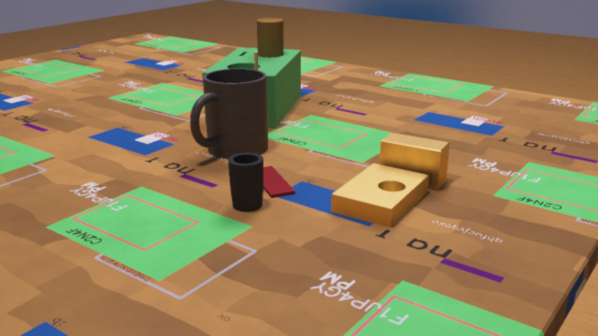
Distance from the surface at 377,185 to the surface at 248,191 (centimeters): 12.2
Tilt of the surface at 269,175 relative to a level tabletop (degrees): 0
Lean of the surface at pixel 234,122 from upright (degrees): 0
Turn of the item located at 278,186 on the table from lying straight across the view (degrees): 69
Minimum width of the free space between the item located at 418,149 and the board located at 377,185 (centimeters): 0.6
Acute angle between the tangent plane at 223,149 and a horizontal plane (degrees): 90
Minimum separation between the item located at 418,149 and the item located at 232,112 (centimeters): 14.3
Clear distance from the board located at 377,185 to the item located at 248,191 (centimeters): 6.4
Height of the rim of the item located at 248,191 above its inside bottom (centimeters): 4.5
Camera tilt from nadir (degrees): 68
